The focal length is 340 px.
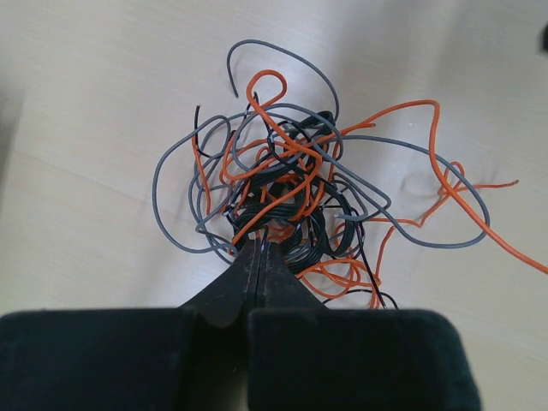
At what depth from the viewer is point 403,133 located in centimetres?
21.4

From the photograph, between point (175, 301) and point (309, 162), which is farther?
point (175, 301)

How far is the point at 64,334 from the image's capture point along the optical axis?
0.032 metres

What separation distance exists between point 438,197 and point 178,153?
0.168 m

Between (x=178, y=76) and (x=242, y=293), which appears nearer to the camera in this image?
(x=242, y=293)

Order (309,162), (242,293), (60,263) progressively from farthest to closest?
(60,263) → (309,162) → (242,293)

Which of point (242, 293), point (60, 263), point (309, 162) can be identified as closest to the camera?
point (242, 293)

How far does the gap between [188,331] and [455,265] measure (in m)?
0.217

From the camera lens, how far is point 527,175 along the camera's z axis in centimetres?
21.4

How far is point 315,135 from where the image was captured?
0.656 feet

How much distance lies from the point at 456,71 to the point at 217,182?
170 millimetres

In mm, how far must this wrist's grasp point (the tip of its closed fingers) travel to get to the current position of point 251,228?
39

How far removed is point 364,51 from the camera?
0.214 meters

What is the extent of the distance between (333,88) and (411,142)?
0.061m

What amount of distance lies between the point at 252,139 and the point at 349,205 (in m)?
0.074

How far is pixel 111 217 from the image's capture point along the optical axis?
0.211 meters

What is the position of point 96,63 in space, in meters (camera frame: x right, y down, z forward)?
(-0.115, -0.093, 0.212)

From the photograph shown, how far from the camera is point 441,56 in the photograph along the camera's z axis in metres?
0.215

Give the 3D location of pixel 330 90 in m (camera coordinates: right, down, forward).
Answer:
(0.035, -0.077, 0.213)

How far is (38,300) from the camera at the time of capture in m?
0.209

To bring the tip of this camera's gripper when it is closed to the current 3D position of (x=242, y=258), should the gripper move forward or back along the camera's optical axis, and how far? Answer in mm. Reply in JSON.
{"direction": "back", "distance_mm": 32}

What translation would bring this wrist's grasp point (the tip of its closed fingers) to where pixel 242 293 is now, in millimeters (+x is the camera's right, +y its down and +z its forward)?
(-3, 5, -63)

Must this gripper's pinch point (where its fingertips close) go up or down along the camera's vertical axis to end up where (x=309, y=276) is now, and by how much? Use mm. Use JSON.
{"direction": "down", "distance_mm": 26}

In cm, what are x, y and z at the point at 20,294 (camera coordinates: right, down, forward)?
(-16.2, 5.3, 20.9)

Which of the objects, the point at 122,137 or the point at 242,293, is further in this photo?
the point at 122,137

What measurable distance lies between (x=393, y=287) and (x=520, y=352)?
0.092m

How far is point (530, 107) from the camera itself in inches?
8.46
